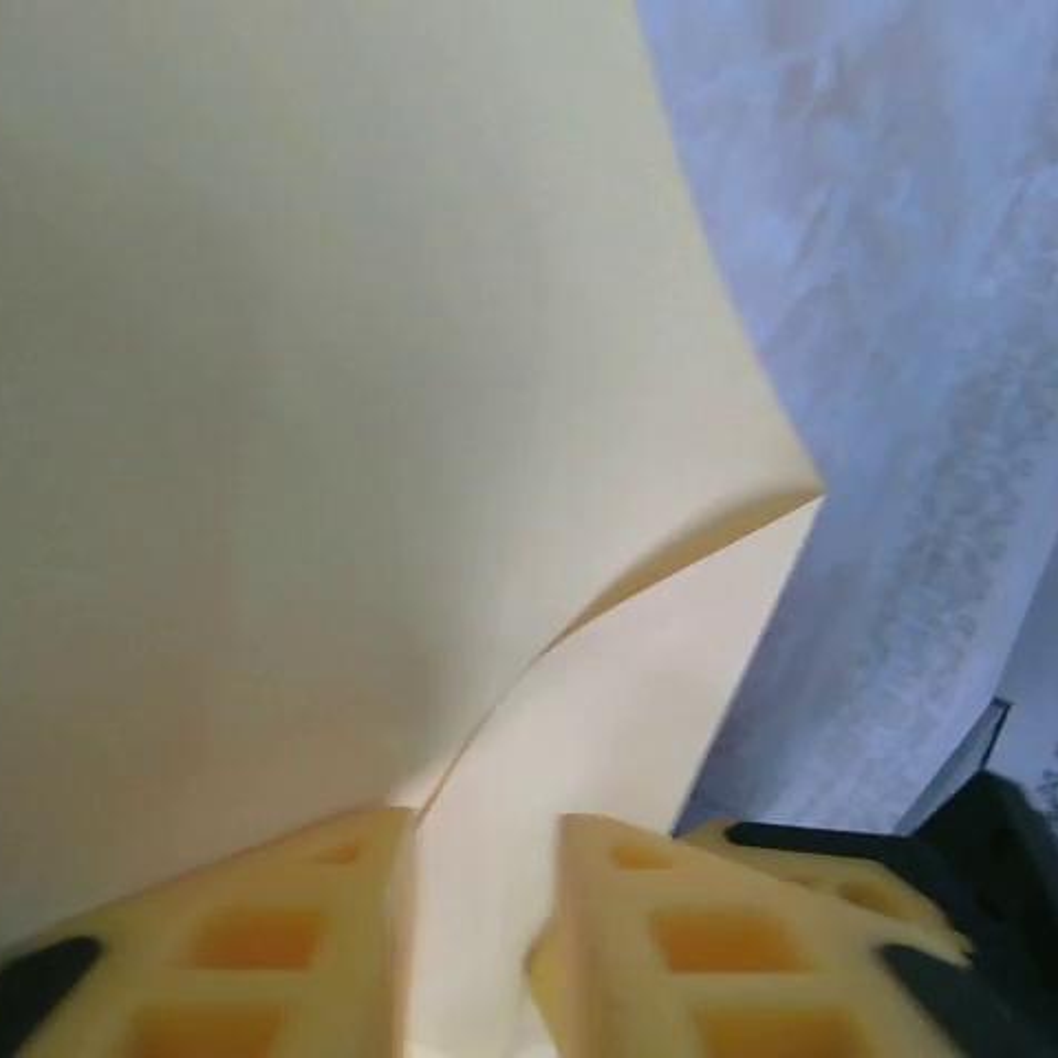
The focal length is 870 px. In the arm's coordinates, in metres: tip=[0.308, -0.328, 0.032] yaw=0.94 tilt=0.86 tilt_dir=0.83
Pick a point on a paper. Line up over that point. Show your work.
Paper: pixel (272, 362)
Spot straight below the gripper: (413, 798)
Offset right in the image ≈ -0.010 m
Offset up in the image ≈ 0.055 m
Image right, in the arm's axes = (cos(yaw), sin(yaw)) = (cos(0.94), sin(0.94)) = (0.590, 0.808)
Image up, in the arm's axes = (-sin(yaw), cos(yaw)) = (-0.808, 0.590)
Move = offset right × image right + offset up × image up = -0.010 × (0.590, 0.808) + 0.055 × (-0.808, 0.590) = (-0.050, 0.024) m
Target = tip + move = (0.308, -0.328) + (-0.050, 0.024) = (0.258, -0.304) m
Length of the move = √((-0.050)² + 0.024²) = 0.055 m
Lined up before moving (within 0.02 m)? 0.055 ≥ 0.02, so no
